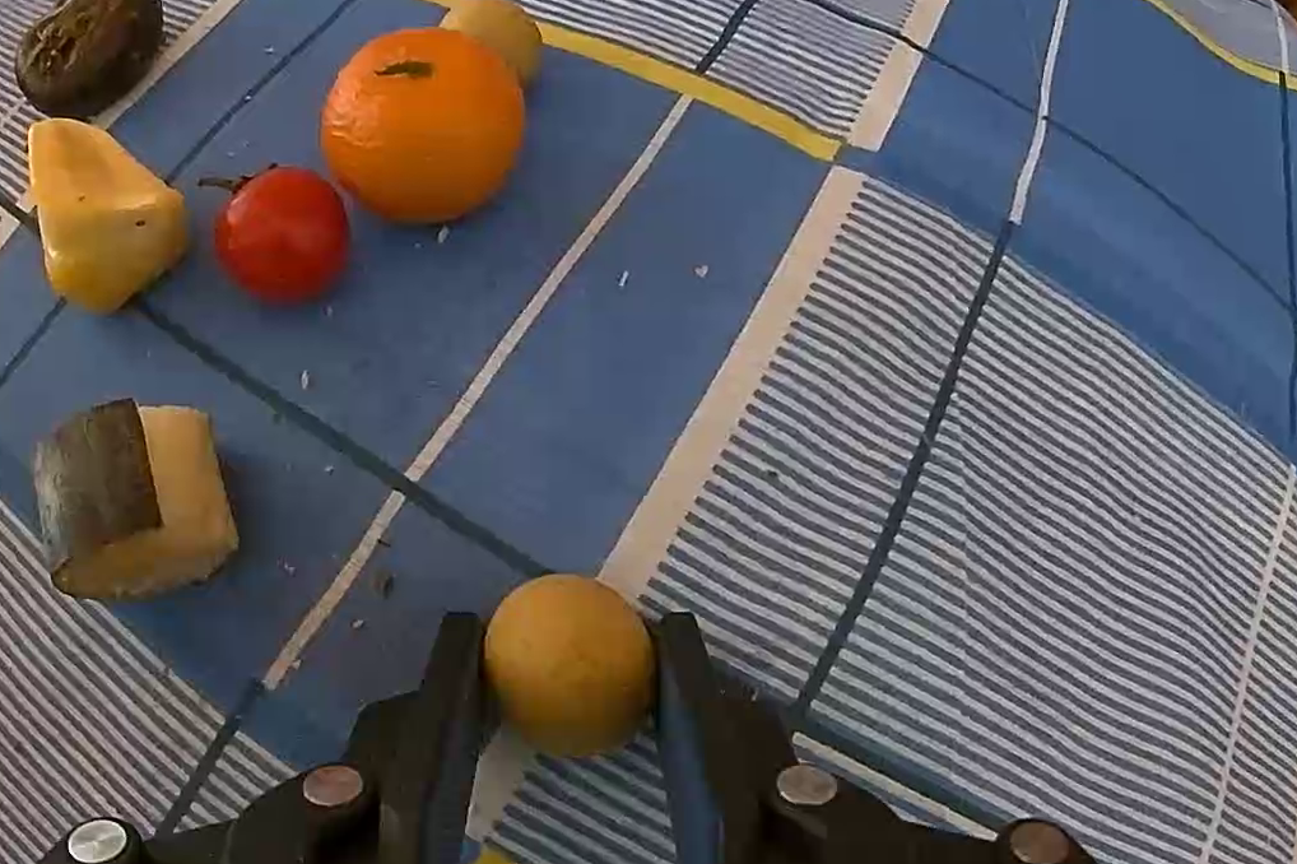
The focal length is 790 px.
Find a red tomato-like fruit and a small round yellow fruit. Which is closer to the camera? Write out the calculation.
Red tomato-like fruit: at (280, 230), depth ≈ 13.4 cm
Small round yellow fruit: at (565, 644), depth ≈ 10.6 cm
Depths: 10.6 < 13.4
Closer: small round yellow fruit
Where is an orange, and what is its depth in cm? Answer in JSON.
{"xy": [423, 121], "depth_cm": 12.9}
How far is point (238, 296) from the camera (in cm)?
14.9
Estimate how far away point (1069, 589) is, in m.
0.12
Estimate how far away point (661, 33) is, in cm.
17.2
